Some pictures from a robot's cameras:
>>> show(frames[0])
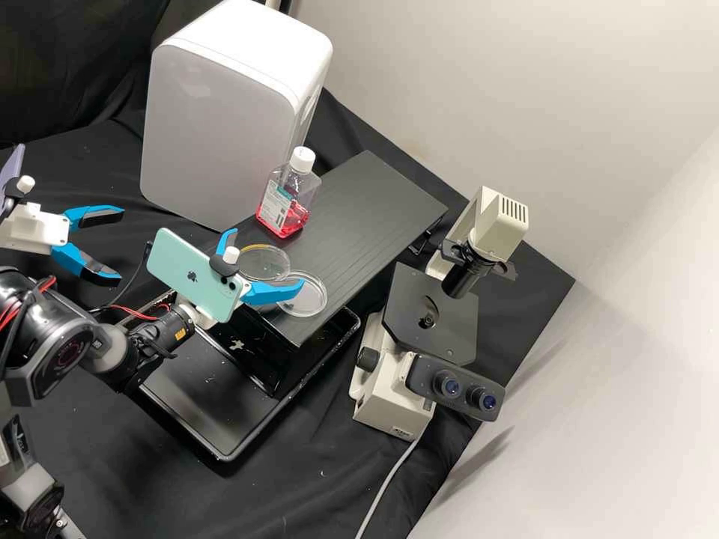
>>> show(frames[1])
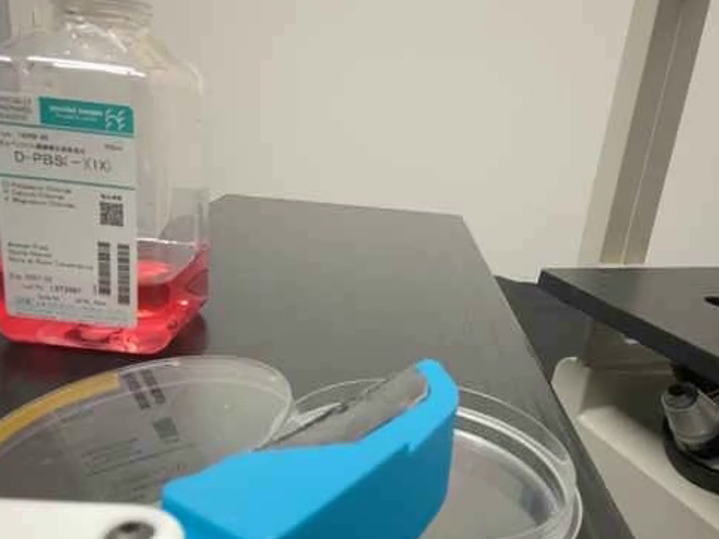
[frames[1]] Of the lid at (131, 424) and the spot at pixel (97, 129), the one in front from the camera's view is the lid at (131, 424).
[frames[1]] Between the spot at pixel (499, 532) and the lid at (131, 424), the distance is 12 cm.
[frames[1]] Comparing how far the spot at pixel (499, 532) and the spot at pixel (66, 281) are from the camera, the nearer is the spot at pixel (499, 532).
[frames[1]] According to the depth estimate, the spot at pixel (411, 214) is 66 cm from the camera.
